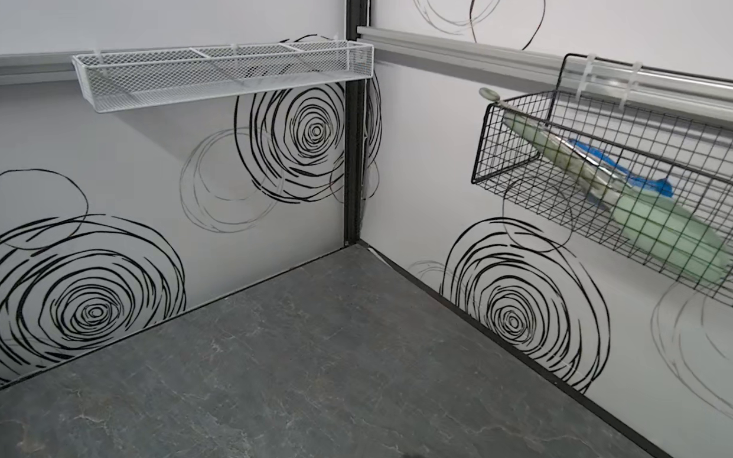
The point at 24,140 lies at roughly 53.8 cm from the camera.
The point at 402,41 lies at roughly 68.4 cm from the camera.
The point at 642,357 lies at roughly 55.0 cm from the camera.
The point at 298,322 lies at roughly 69.9 cm from the camera.
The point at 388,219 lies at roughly 91.2 cm from the camera.
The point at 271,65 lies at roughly 65.9 cm from the camera.
